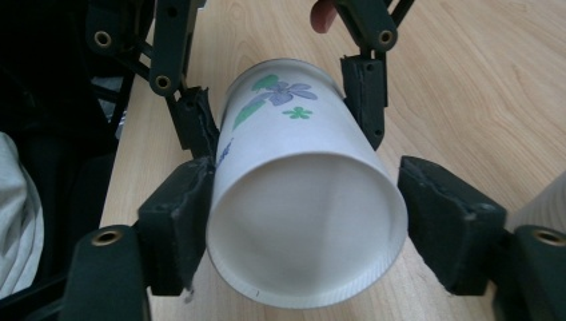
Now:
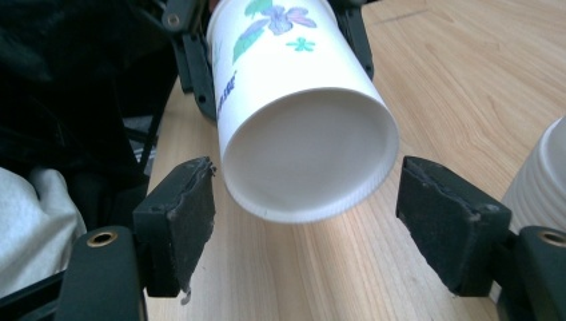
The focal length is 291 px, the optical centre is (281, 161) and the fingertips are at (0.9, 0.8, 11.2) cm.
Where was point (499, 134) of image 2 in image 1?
[525, 109]
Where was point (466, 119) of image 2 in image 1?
[486, 91]
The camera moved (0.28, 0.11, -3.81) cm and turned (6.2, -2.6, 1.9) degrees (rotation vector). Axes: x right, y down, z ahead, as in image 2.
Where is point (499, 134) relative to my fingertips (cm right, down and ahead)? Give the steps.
Same point in image 1: (525, 109)
Lens distortion: small
With the camera's turn undone = (525, 109) rotated by (-6.2, 2.6, -1.9) degrees = (543, 131)
Shift in x = 543 − 499 = 44 px
Pixels from centre = 543 − 281 = 262 px
Depth = (focal length × move right − pixels from centre × move ahead) / shift = (291 × 0.28 − 262 × (-3.81)) / 44 = (81.48 − (-998.22)) / 44 = 1079.7 / 44 = 24.5 cm
Right of the camera ≈ 18.6 cm
Down from the camera ≈ -2.3 cm
From the fingertips = (right, down, depth) − fingertips = (18.6, -2.3, 24.5) − (0.9, 0.8, 11.2) = (17.7, -3.1, 13.3) cm
Between the fingers? no
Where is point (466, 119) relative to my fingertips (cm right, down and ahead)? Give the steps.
Same point in image 1: (486, 91)
Lens distortion: small
With the camera's turn undone = (486, 91) rotated by (-6.2, 2.6, -1.9) degrees = (500, 115)
Shift in x = 500 − 466 = 34 px
Pixels from centre = 500 − 281 = 219 px
Depth = (focal length × move right − pixels from centre × move ahead) / shift = (291 × 0.28 − 219 × (-3.81)) / 34 = (81.48 − (-834.39)) / 34 = 915.87 / 34 = 26.9 cm
Right of the camera ≈ 17.3 cm
Down from the camera ≈ -3.9 cm
From the fingertips = (right, down, depth) − fingertips = (17.3, -3.9, 26.9) − (0.9, 0.8, 11.2) = (16.4, -4.7, 15.7) cm
Between the fingers? no
